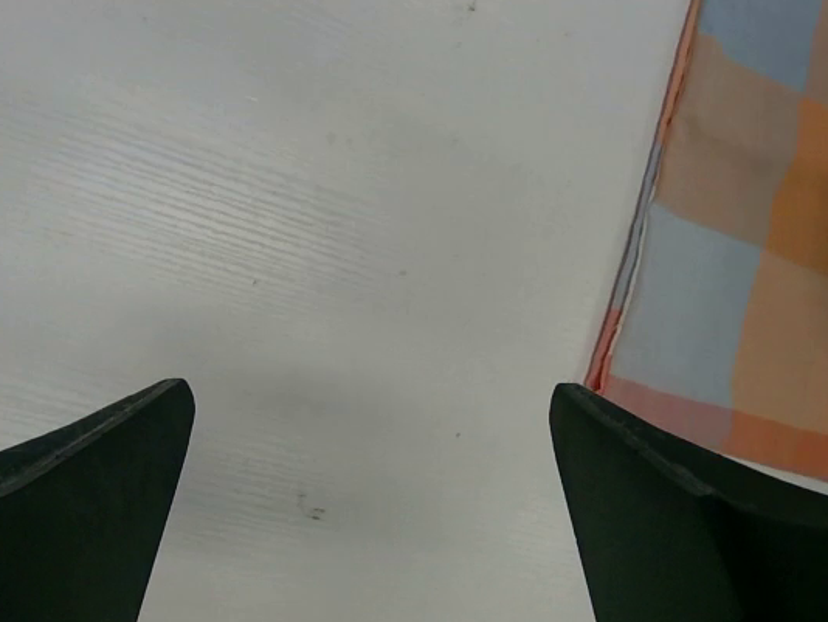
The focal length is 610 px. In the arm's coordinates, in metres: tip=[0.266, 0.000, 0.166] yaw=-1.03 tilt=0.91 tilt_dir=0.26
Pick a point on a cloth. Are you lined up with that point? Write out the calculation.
Cloth: at (749, 334)
Going straight down, the gripper lands at: (278, 352)
Offset right in the image ≈ 0.297 m
Offset up in the image ≈ 0.006 m
Image right, in the arm's axes = (cos(yaw), sin(yaw)) = (cos(-1.03), sin(-1.03)) = (0.515, -0.857)
Image up, in the arm's axes = (-sin(yaw), cos(yaw)) = (0.857, 0.515)
Move = offset right * image right + offset up * image up = 0.297 * (0.515, -0.857) + 0.006 * (0.857, 0.515) = (0.158, -0.251) m
Target = tip + move = (0.266, 0.000) + (0.158, -0.251) = (0.424, -0.251) m
Length of the move = sqrt(0.158^2 + (-0.251)^2) = 0.297 m
Lined up (within 0.02 m)? 0.297 >= 0.02, so no
